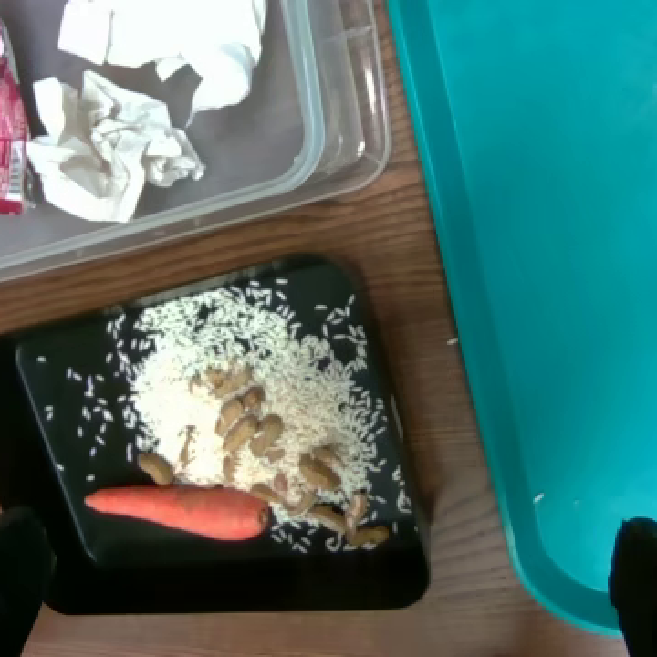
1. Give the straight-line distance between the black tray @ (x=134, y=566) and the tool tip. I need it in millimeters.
The straight-line distance between the gripper tips and the black tray @ (x=134, y=566) is 362 millimeters.
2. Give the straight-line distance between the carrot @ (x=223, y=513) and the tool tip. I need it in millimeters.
The straight-line distance between the gripper tips and the carrot @ (x=223, y=513) is 268 millimeters.
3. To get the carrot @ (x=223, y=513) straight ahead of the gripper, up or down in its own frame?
For pointing at the carrot @ (x=223, y=513), the required vertical shift in the tool frame is down.
